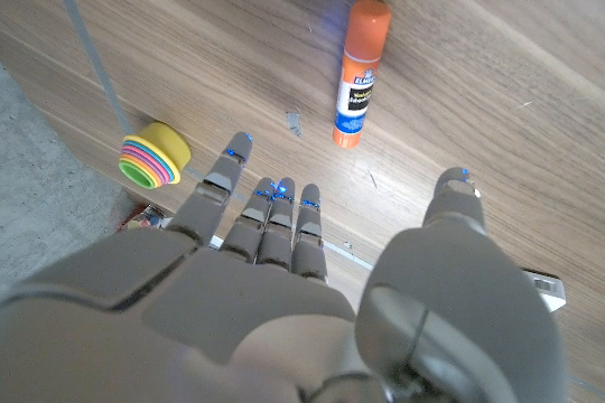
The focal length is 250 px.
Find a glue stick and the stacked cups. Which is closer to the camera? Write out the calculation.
Glue stick: at (357, 73), depth ≈ 17.9 cm
Stacked cups: at (154, 156), depth ≈ 33.7 cm
Comparison: 17.9 < 33.7
Answer: glue stick
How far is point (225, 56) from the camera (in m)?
0.242
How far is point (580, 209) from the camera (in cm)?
22.4
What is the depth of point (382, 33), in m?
0.164
